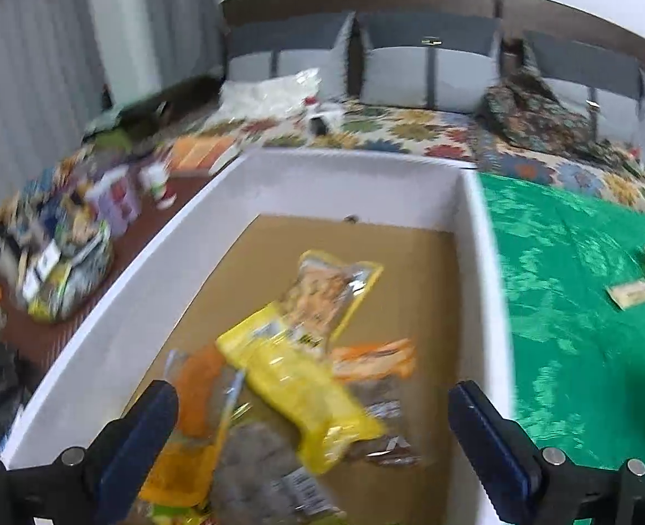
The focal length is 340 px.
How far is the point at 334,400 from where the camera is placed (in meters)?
0.23

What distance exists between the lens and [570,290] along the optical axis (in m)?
0.34

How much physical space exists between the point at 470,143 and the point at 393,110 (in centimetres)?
38.0

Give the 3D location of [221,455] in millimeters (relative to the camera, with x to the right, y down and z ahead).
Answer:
(-65, 123, 188)

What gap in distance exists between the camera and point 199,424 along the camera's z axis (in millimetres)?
215

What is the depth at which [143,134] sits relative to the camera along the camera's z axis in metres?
1.22

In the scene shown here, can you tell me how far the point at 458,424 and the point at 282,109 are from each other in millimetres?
1262

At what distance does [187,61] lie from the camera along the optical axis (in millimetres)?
1403

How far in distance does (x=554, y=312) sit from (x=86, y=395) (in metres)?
0.47

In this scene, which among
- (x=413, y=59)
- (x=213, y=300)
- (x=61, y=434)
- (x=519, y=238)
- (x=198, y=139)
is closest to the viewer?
(x=61, y=434)

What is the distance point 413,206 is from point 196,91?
1.42 metres

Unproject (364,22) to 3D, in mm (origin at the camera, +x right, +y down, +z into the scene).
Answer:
(177, -989, 1150)

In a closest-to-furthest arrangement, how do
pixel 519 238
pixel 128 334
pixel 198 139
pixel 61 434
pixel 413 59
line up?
pixel 61 434, pixel 128 334, pixel 519 238, pixel 198 139, pixel 413 59

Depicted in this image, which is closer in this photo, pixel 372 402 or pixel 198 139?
pixel 372 402

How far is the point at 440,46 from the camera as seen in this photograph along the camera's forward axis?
41.09 inches

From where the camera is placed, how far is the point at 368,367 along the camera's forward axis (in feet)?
0.94

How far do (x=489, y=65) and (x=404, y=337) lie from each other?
122.7 centimetres

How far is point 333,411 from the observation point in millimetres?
224

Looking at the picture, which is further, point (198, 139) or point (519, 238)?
point (198, 139)

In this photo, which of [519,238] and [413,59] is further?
[413,59]

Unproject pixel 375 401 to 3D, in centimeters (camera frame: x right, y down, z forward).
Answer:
(4.4, 11.2, 26.0)

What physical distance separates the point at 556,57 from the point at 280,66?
3.670ft

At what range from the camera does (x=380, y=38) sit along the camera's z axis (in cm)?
113.0
